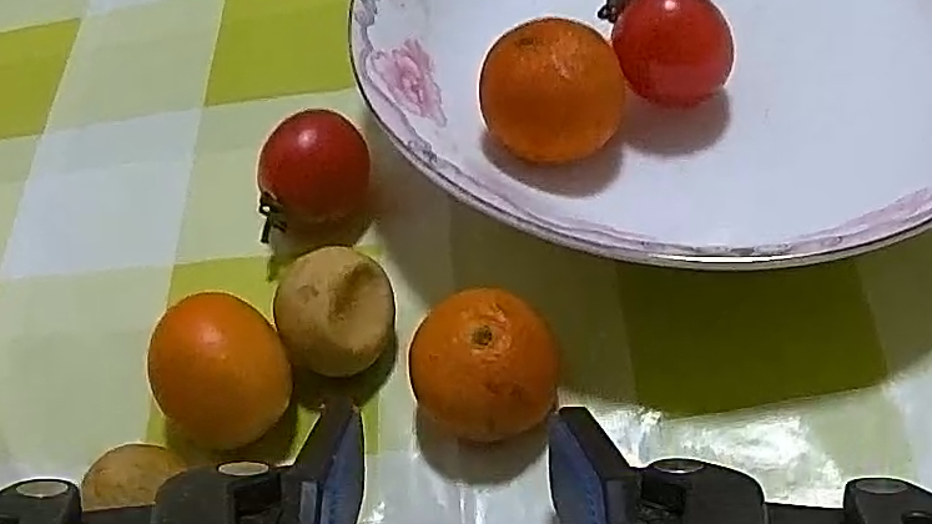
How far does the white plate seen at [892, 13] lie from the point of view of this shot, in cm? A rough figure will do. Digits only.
24

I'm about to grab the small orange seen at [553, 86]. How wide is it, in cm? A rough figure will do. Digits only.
3

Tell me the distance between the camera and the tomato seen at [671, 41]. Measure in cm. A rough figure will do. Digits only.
21

